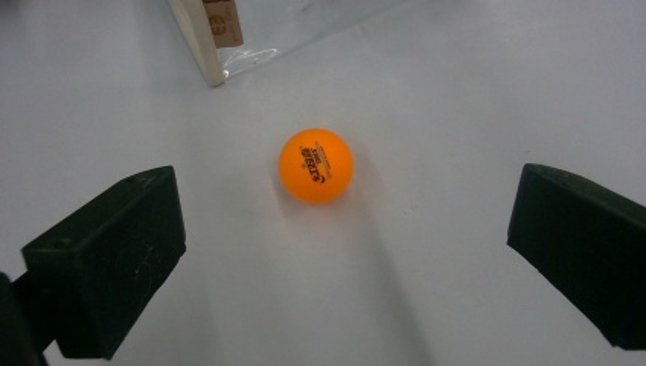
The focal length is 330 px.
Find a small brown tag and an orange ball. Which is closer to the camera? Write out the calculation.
Small brown tag: at (221, 32), depth ≈ 19.6 cm
Orange ball: at (314, 162), depth ≈ 15.9 cm
Comparison: 15.9 < 19.6
Closer: orange ball
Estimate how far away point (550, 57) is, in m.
0.226
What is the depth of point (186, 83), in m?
0.229
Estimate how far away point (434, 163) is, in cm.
19.7
